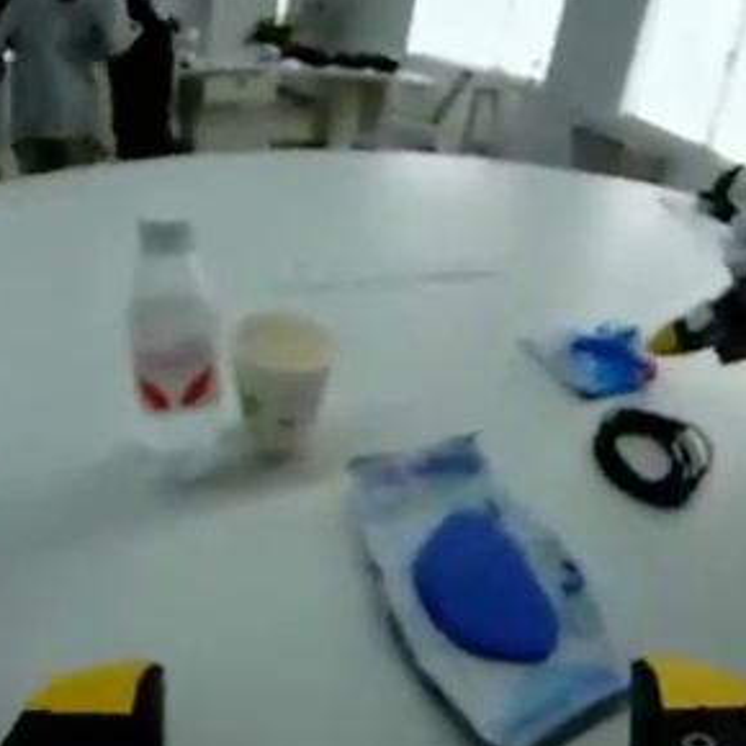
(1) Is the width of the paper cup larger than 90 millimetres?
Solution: no
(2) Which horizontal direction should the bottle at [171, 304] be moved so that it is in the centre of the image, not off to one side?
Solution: right
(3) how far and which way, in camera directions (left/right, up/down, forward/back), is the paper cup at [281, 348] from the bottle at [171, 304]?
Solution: 46 millimetres to the right, 14 millimetres down and 73 millimetres forward
